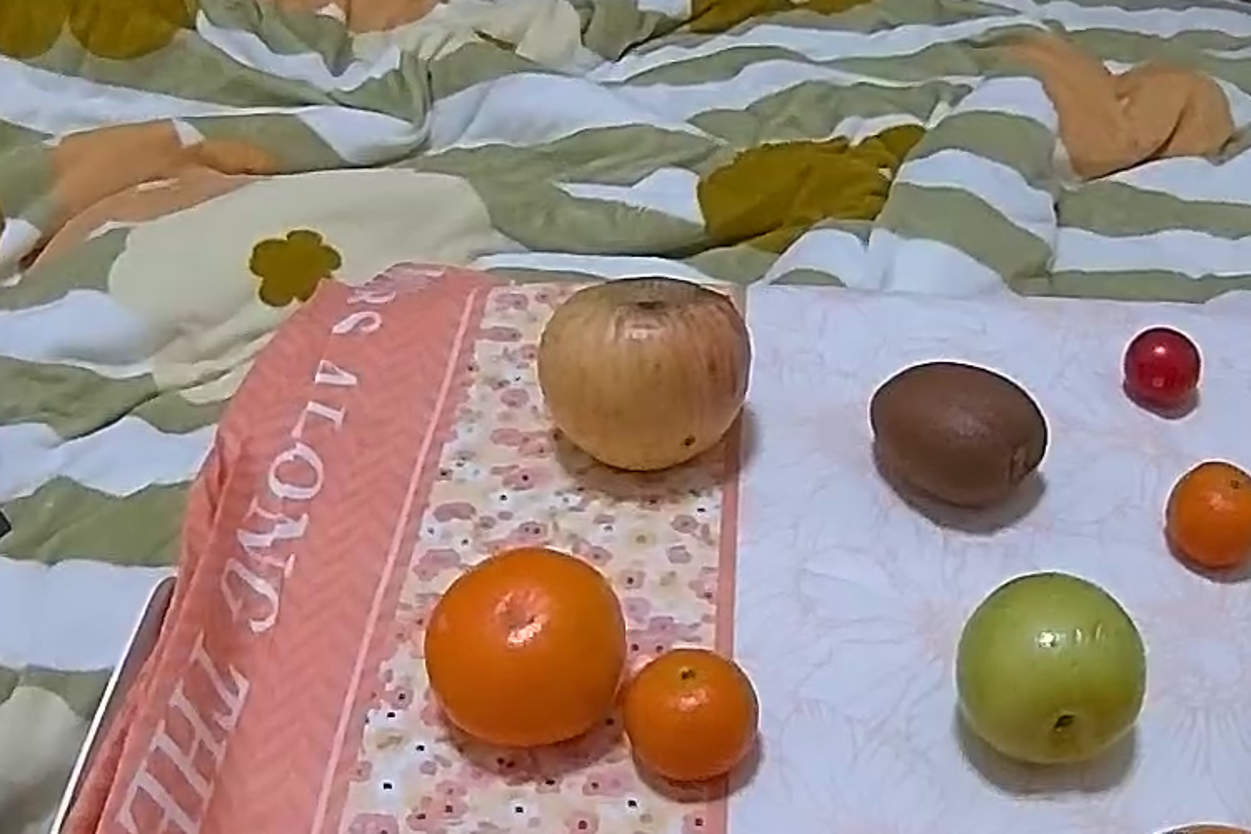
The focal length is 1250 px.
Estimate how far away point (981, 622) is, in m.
0.341
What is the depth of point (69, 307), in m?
0.801
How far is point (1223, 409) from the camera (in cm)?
47.1
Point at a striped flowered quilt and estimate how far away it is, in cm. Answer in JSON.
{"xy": [97, 162], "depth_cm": 90.9}
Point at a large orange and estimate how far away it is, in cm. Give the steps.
Position in the image: (524, 638)
Edges: (424, 647), (626, 647)
Size in pixels = 626 - 424 = 202 px
True size ~ 5.6 cm
Distance from the camera = focal length * true size / size in pixels = 1250 * 5.6 / 202 = 34.7 cm
